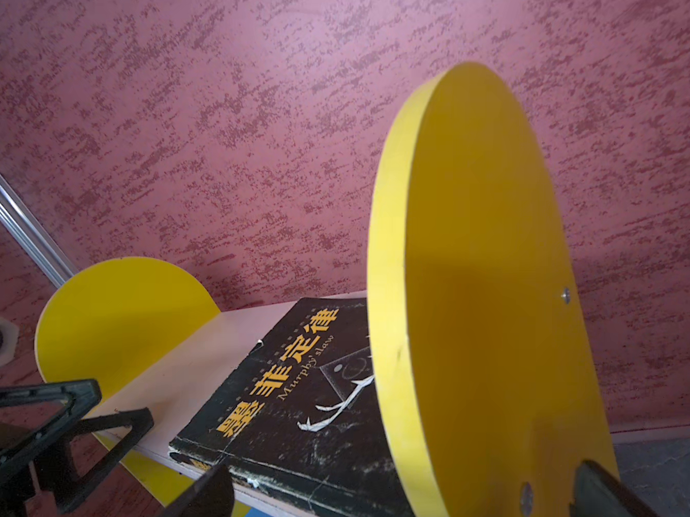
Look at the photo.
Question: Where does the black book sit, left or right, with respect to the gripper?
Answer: Left.

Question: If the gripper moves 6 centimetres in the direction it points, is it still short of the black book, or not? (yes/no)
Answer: Yes.

